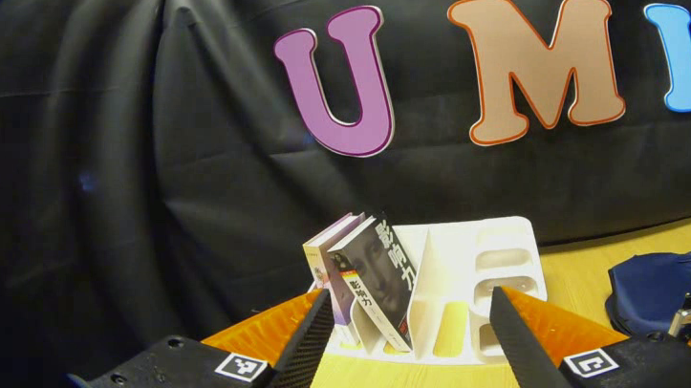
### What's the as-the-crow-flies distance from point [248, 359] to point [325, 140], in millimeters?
approx. 620 millimeters

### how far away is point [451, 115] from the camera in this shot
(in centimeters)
approx. 54.4 centimeters

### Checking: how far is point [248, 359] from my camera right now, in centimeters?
approx. 8.4 centimeters

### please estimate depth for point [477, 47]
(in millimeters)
approx. 461 millimeters

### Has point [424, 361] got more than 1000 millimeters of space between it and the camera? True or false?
false

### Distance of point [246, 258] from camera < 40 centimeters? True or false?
false

